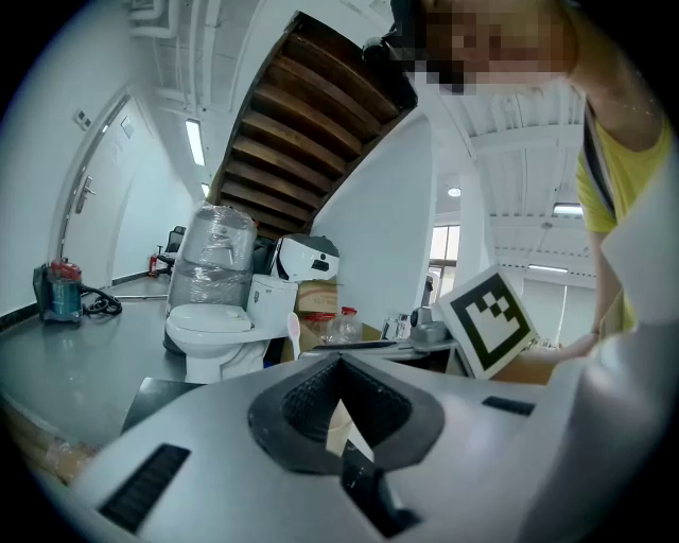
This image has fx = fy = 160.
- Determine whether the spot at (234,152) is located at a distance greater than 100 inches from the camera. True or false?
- false
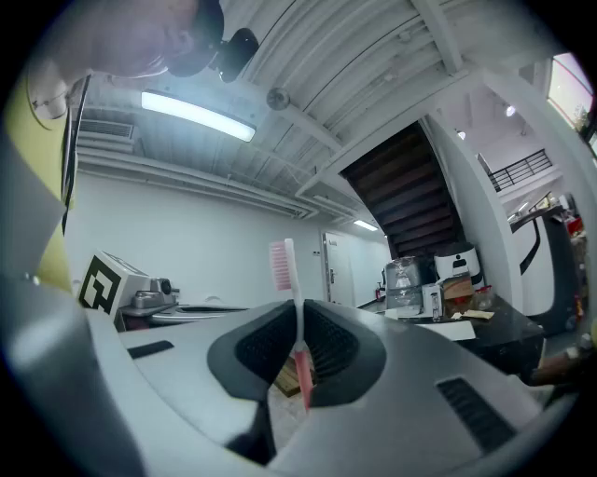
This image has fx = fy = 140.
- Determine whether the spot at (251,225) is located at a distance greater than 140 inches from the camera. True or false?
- false
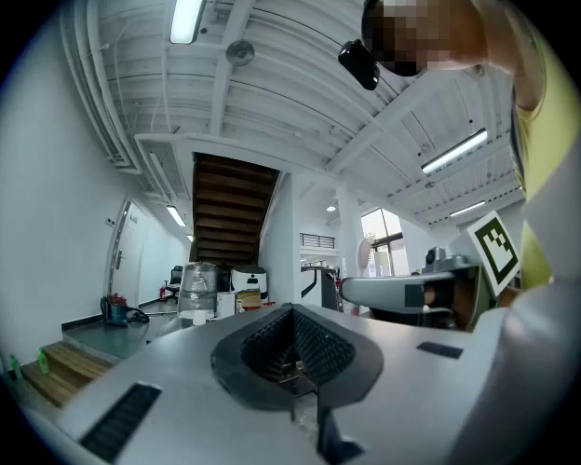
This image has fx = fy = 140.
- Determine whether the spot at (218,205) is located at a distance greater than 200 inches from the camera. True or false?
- false
